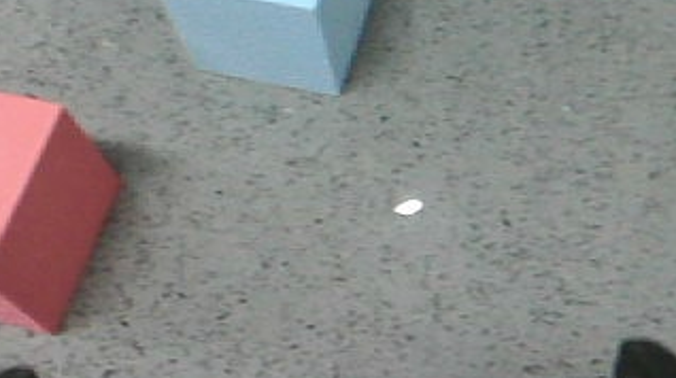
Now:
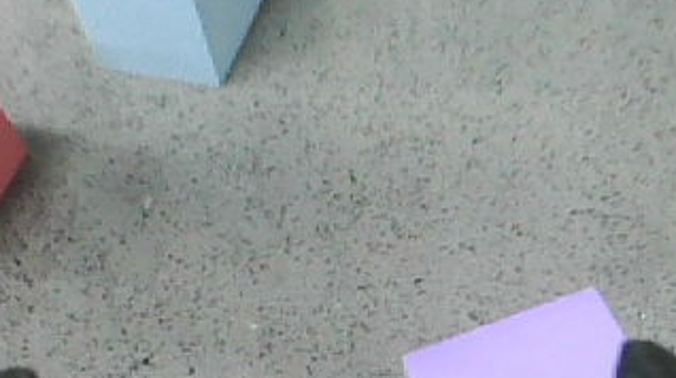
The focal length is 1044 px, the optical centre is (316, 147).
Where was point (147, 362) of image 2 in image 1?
out of view
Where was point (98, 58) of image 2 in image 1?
[192, 58]
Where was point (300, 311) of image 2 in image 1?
out of view
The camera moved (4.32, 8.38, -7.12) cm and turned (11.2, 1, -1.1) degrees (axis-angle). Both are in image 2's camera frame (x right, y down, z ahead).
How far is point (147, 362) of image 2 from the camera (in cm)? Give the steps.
In image 1: out of view, so can't triangulate
Depth by eye ~ 37.9 cm
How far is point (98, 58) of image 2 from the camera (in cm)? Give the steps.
In image 1: (192, 58)
Lens distortion: small
With the camera's turn undone = (192, 58) rotated by (-11.2, -1, 1.1) degrees = (173, 260)
Parallax in y = 260 - 58 = 202 px
Pixels from centre = 260 - 147 = 113 px
Depth = (focal length * move down - pixels from centre * move ahead) / parallax = (1044 * 8.38 - 113 * (-7.12)) / 202 = (8748.72 - (-804.56)) / 202 = 9553.28 / 202 = 47.3 cm
